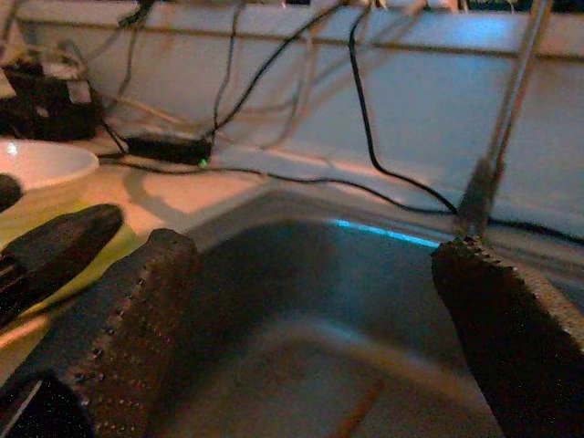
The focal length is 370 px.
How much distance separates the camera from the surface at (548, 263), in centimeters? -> 38.3 cm
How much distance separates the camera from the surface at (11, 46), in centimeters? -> 71.7 cm
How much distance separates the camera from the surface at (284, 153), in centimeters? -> 56.9 cm
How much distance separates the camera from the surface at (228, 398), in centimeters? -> 39.1 cm
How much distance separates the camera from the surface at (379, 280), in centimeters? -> 44.5 cm
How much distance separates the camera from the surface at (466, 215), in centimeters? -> 40.8 cm
